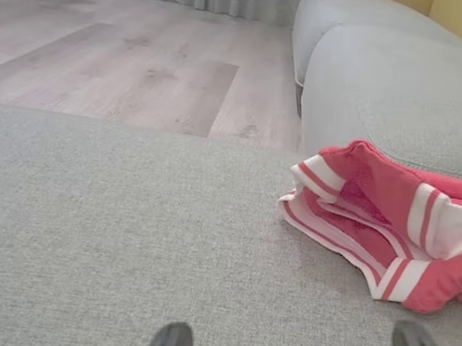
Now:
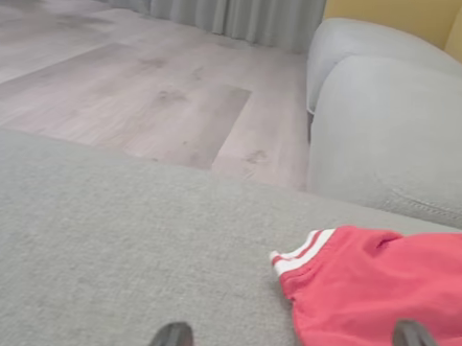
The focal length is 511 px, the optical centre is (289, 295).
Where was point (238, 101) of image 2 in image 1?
[226, 77]
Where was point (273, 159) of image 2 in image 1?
[265, 133]
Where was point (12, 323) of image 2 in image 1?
[74, 266]
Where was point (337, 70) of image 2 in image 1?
[324, 41]
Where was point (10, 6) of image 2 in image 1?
out of view
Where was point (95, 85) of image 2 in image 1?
[83, 66]
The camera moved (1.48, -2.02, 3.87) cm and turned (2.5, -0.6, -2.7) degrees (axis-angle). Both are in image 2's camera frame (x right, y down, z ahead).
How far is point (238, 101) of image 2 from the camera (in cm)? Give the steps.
Same point in image 1: (226, 77)
Lens distortion: small
With the camera's turn undone = (226, 77) rotated by (-2.5, 0.6, 2.7) degrees = (242, 101)
Parallax in x = 242 - 238 = 4 px, too small to triangulate
Depth by eye: about 207.2 cm
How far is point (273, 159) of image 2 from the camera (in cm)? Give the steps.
Same point in image 1: (265, 133)
Lens distortion: small
With the camera's turn undone = (265, 133) rotated by (-2.5, 0.6, 2.7) degrees = (278, 156)
Parallax in x = 278 - 273 = 5 px, too small to triangulate
Depth by eye: about 159.4 cm
